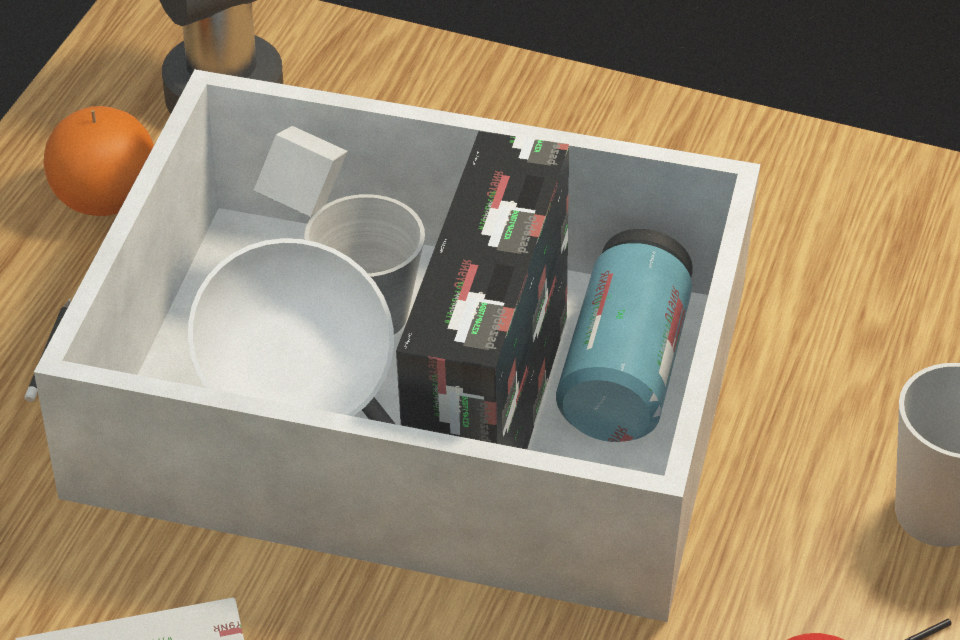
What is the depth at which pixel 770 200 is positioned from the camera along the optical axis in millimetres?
1632

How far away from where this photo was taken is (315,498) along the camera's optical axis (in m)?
1.358

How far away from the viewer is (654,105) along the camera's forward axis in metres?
1.707

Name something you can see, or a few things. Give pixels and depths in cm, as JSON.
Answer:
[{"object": "jar", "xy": [626, 337], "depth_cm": 143.0}, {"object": "bowl", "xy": [292, 327], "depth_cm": 143.7}]

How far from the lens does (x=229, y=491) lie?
1.374 metres

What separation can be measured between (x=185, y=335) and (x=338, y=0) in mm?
1785

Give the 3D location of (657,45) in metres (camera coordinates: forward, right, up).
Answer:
(3.177, 0.256, 0.396)

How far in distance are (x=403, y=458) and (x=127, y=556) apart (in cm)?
20.6

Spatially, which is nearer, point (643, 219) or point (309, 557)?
point (309, 557)

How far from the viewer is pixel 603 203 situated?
1.520m

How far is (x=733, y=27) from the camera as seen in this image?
3.208 m

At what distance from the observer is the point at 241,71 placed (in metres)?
1.662

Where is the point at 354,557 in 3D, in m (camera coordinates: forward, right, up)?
(1.390, -0.079, -0.150)

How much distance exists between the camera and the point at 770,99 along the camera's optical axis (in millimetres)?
3094

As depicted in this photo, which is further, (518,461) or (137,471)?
(137,471)

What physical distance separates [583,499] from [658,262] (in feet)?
0.795

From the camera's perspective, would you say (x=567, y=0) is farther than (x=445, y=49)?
Yes

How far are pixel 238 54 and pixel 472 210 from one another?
13.67 inches
